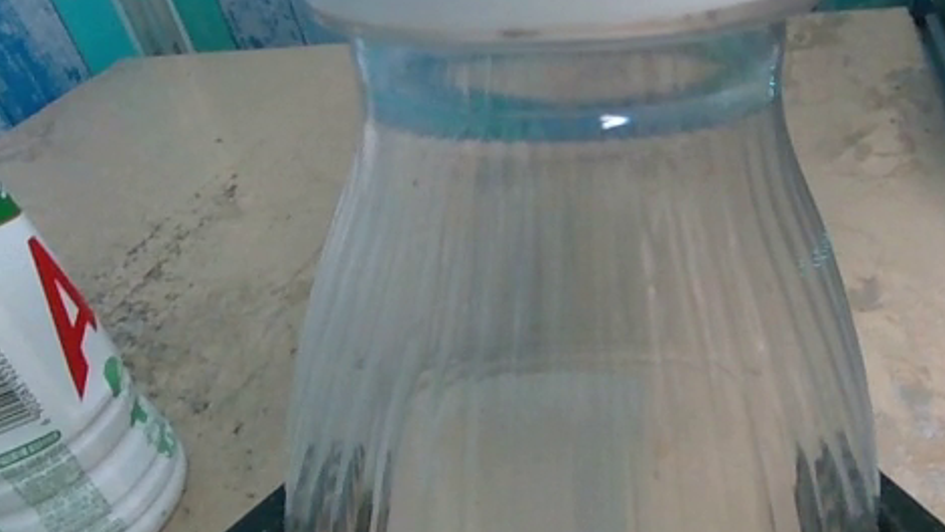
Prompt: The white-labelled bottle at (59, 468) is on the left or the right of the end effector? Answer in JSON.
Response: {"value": "left"}

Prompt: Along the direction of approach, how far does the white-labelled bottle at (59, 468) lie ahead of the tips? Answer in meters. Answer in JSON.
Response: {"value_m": 0.109}

